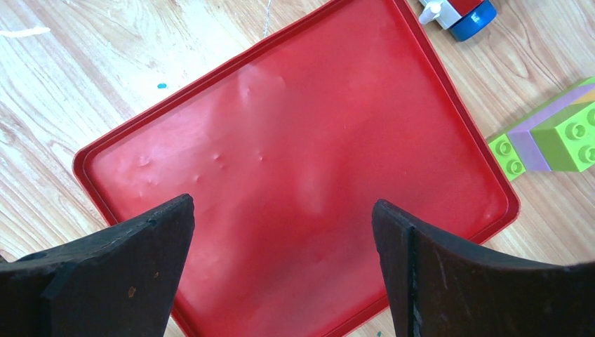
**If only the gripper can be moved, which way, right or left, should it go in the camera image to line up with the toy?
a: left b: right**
b

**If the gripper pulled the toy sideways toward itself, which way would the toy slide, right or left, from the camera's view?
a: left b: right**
a

